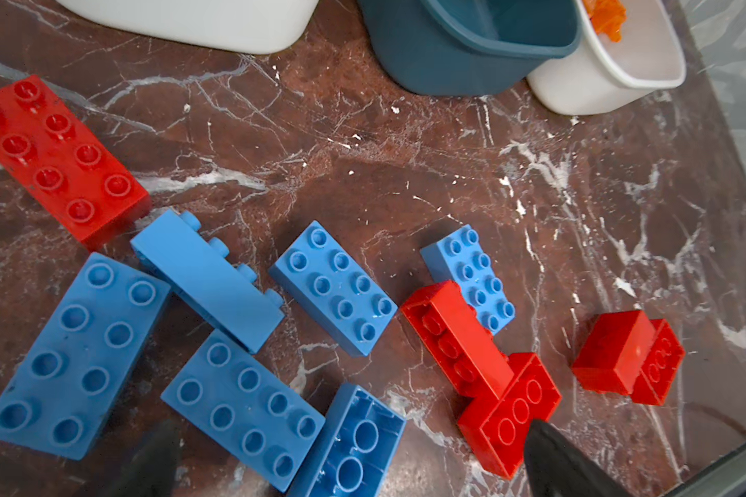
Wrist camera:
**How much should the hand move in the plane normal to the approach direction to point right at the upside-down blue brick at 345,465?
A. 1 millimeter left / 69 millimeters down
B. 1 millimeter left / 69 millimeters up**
A.

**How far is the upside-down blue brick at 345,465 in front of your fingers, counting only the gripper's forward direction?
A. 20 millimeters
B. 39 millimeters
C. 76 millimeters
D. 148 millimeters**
B.

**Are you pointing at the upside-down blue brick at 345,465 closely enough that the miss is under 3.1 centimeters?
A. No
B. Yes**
A.

